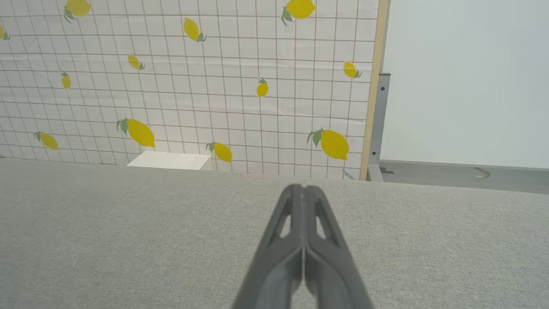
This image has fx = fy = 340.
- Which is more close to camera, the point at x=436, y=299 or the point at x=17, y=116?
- The point at x=436, y=299.
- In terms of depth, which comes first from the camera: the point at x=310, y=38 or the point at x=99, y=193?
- The point at x=99, y=193.
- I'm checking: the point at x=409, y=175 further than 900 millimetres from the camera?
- Yes.
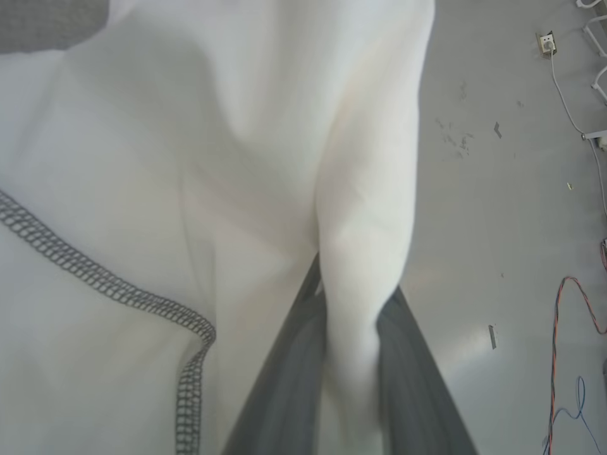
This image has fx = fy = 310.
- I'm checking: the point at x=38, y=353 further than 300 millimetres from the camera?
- No.
